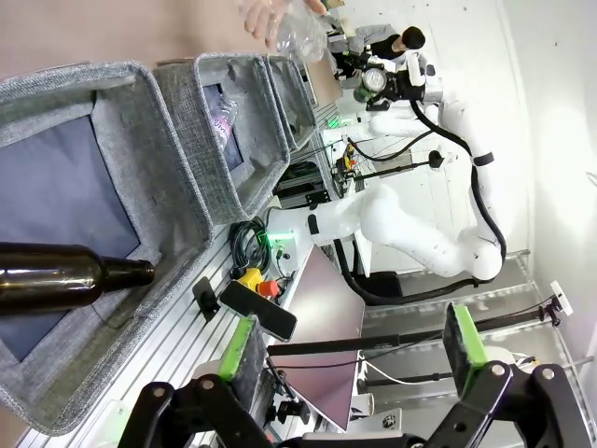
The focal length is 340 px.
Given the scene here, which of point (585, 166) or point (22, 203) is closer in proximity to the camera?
point (22, 203)

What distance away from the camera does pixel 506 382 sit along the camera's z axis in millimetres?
81

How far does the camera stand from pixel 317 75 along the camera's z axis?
1949 mm

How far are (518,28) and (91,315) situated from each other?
3569 mm

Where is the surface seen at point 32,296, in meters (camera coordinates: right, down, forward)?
(-0.199, 0.050, 0.192)

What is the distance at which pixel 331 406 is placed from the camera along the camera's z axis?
0.851 meters

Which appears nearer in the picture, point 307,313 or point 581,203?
point 307,313

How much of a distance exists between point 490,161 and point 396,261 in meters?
3.295

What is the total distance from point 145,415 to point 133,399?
469mm

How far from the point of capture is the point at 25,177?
23.0cm

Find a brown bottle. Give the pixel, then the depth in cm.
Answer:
(65,277), 22.4 cm

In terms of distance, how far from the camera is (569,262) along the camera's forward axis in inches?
91.98

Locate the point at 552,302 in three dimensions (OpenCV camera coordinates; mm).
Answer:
(459, 133, 479)

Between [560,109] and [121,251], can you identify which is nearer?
[121,251]

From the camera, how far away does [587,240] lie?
2002 mm

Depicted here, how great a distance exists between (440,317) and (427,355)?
0.474 metres

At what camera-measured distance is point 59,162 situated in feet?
0.881

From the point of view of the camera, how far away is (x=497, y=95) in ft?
9.166
